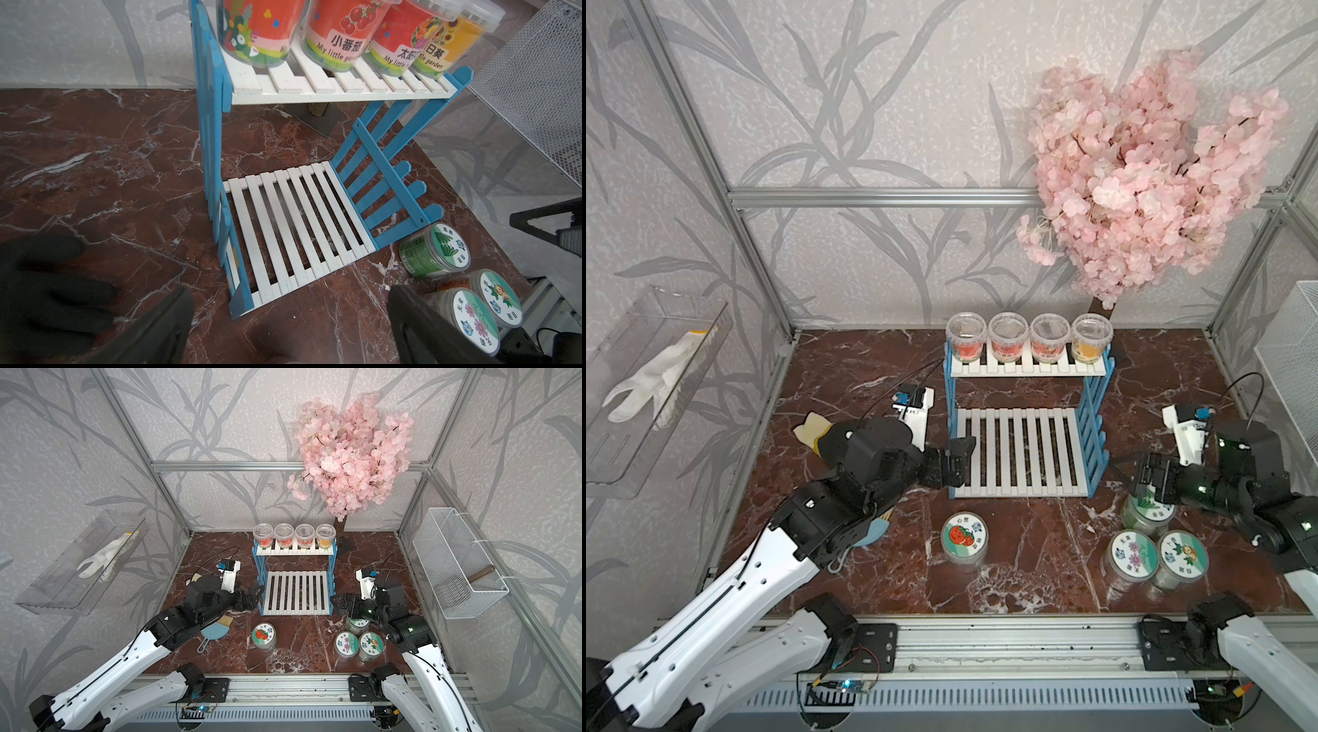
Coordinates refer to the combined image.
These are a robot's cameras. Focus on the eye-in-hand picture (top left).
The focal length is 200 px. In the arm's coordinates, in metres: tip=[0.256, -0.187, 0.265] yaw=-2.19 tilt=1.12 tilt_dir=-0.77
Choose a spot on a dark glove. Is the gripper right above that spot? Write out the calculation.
Dark glove: pixel (47, 283)
Where the gripper would land: (238, 326)
Gap right in the picture ≈ -0.231 m
Gap up in the picture ≈ 0.036 m
Picture right, in the arm's axes = (cos(yaw), sin(yaw)) = (cos(-2.19), sin(-2.19)) = (-0.580, -0.814)
Picture up, in the arm's axes = (-sin(yaw), cos(yaw)) = (0.814, -0.580)
Move = gap right × picture right + gap up × picture up = -0.231 × (-0.580, -0.814) + 0.036 × (0.814, -0.580) = (0.163, 0.167) m
Goal = tip + move = (0.256, -0.187) + (0.163, 0.167) = (0.419, -0.020) m
Distance to move = √(0.163² + 0.167²) = 0.233 m
Lined up (within 0.02 m)? 0.233 ≥ 0.02, so no
